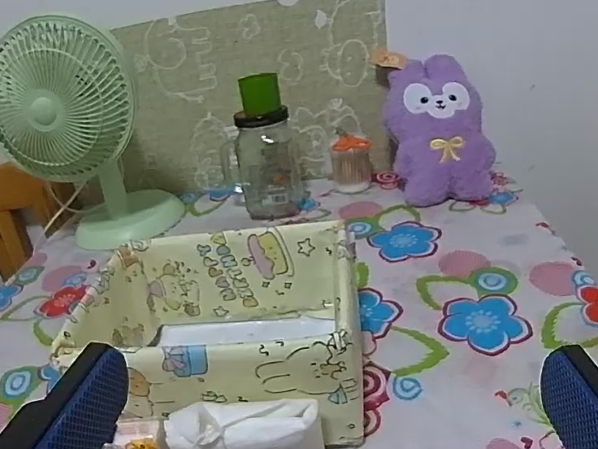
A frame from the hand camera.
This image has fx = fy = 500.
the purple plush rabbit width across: 120 mm.
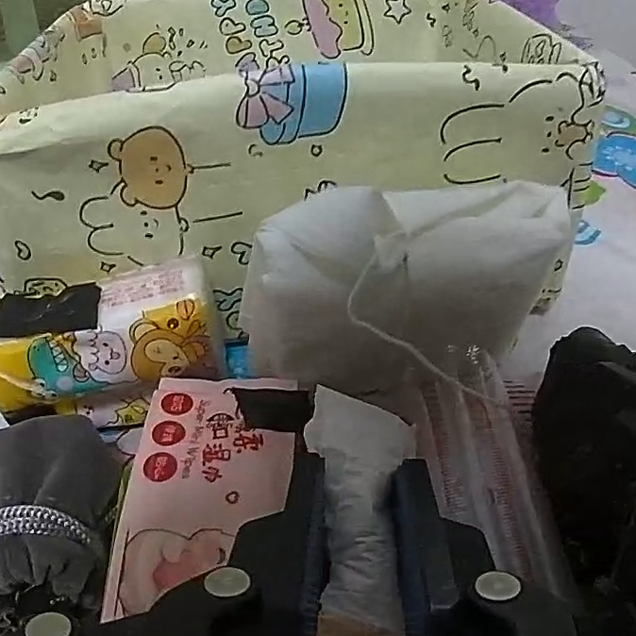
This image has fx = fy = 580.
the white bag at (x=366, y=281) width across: 44 mm.
